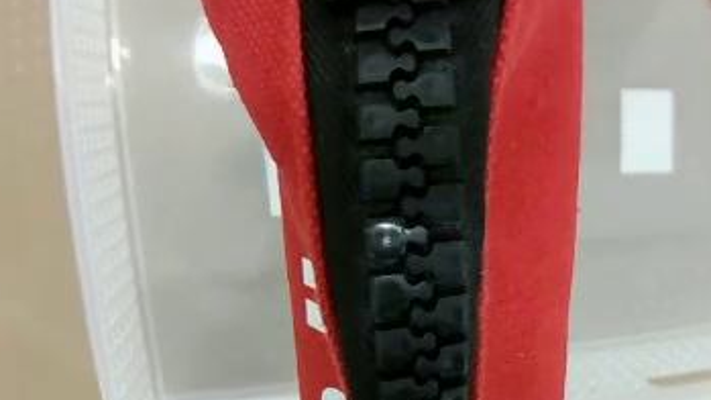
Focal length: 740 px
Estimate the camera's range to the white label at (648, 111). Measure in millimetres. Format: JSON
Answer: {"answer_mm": 425}
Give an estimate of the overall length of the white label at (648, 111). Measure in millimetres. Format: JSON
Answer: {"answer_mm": 51}
